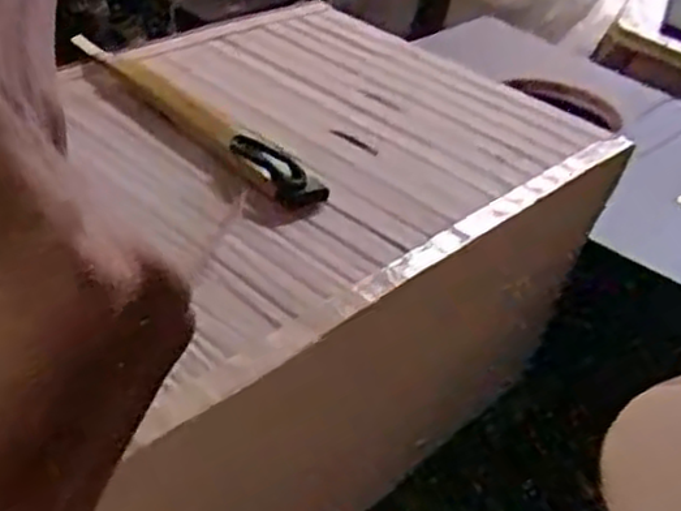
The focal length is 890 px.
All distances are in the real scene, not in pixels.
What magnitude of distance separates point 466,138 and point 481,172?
0.103ft

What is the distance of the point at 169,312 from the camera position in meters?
0.19

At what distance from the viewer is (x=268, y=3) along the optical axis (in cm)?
194.4

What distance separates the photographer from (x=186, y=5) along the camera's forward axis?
188.6 cm

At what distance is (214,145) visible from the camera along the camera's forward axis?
1.209 ft

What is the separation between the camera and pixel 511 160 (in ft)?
1.35

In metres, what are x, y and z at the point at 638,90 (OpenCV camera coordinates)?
(0.204, -0.118, 0.678)

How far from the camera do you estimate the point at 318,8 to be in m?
0.54

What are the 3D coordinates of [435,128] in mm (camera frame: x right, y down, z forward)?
(43, -61, 439)

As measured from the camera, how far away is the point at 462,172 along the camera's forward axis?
16.08 inches

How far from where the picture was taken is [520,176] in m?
0.40

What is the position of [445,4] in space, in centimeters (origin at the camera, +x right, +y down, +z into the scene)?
(23.7, -59.1, 214.1)

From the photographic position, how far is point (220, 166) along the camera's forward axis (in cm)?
35.9
